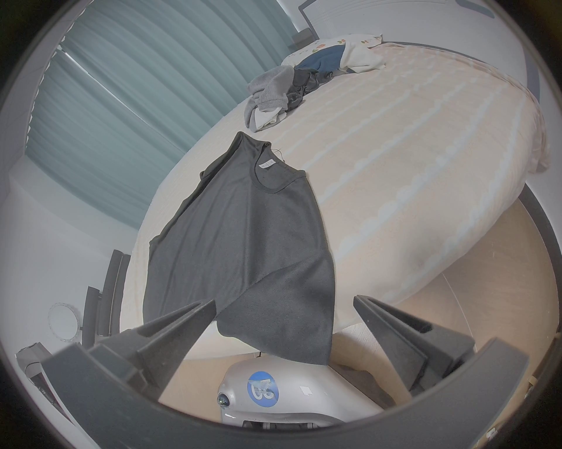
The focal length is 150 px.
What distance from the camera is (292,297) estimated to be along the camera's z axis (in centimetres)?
16.1

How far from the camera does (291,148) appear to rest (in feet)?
0.98

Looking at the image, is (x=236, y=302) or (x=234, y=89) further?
(x=234, y=89)

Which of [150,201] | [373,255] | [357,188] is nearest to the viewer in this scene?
[373,255]

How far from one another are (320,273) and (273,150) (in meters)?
0.29

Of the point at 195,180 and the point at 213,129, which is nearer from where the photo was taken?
the point at 195,180

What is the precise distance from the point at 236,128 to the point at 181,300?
68.2cm

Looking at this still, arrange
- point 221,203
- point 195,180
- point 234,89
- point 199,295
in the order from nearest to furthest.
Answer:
point 199,295 < point 221,203 < point 195,180 < point 234,89

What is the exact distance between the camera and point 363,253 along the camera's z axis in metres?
0.15

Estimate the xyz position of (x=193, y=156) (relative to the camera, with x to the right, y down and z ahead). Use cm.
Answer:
(-57.0, -44.9, 86.0)

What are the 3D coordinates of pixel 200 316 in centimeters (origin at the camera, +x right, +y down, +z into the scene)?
(-4.5, 5.1, 7.2)

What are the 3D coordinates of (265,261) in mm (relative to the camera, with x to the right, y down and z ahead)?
(-20, 49, 198)

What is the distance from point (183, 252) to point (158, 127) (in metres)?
1.65

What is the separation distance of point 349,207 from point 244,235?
0.16 m

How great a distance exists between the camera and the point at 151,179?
1488 millimetres

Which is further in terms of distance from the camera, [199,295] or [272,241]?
[199,295]

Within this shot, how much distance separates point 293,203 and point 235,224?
0.12 meters

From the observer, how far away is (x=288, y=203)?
0.23 metres

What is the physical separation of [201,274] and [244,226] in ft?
0.41

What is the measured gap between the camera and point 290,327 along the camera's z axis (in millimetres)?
148

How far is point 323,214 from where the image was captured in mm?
193

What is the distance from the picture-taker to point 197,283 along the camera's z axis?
0.25 m

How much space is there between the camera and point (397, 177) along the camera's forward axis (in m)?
0.16
